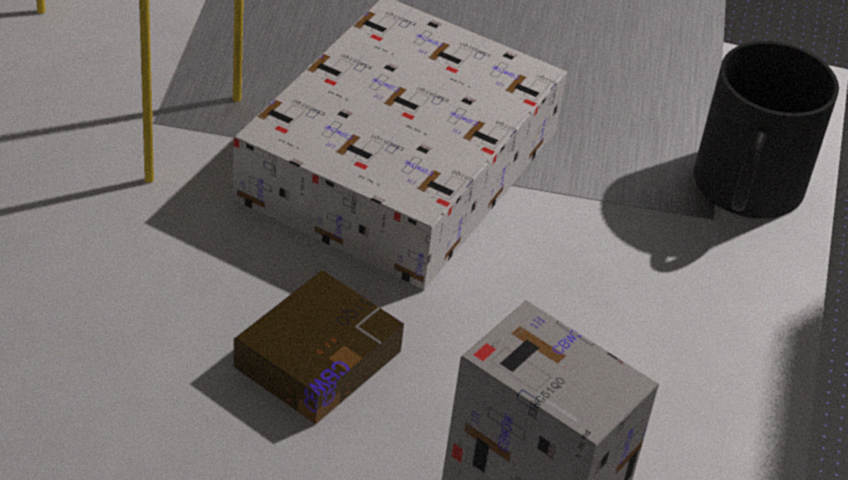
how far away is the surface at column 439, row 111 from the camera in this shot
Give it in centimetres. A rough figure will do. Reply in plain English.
Close to 127 cm.

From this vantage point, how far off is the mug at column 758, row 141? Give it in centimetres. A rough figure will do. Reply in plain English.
About 124 cm.

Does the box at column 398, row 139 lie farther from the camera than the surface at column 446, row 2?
no

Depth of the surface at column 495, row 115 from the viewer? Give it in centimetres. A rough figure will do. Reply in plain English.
Looks like 127 cm.

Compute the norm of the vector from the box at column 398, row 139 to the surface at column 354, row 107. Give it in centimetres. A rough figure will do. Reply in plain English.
Roughly 5 cm.

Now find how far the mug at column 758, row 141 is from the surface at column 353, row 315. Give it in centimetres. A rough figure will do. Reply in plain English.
I'd say 32 cm.

